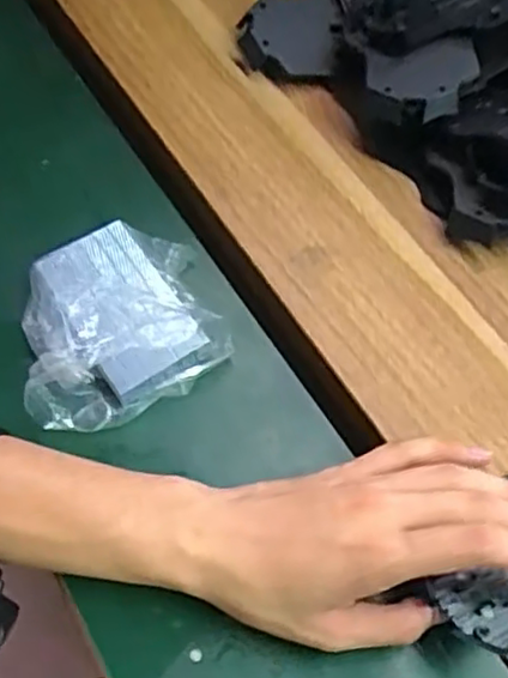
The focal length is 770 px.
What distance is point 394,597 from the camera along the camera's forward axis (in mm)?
371

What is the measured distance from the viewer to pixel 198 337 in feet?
1.406

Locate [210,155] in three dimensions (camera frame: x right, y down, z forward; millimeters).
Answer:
(-30, -116, 505)

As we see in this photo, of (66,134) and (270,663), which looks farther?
(66,134)

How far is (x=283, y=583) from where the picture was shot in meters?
0.351

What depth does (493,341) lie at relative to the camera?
1.496ft

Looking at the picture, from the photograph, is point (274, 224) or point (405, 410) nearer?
point (405, 410)

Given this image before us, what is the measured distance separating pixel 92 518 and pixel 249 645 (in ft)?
0.345

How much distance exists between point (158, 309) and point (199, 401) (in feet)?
0.202

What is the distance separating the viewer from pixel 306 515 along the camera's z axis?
363 mm

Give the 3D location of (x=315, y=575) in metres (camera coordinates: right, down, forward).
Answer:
(0.027, 0.107, 0.345)

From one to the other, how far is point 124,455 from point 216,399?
0.063 m

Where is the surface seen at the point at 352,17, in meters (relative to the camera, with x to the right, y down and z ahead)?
(0.061, -0.207, 0.532)

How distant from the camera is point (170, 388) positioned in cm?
44.3

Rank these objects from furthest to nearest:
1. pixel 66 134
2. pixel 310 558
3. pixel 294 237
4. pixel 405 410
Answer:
pixel 66 134
pixel 294 237
pixel 405 410
pixel 310 558

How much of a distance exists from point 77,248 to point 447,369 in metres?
0.228

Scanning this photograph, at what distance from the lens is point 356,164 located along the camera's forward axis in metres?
0.514

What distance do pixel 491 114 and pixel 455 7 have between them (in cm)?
7.6

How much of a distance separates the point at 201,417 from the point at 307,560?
0.405ft

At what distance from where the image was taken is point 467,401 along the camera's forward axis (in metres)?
0.429

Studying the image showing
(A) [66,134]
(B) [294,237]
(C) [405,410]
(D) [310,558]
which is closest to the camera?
(D) [310,558]

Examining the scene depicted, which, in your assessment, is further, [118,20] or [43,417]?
[118,20]

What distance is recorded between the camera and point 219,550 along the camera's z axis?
36.0 cm
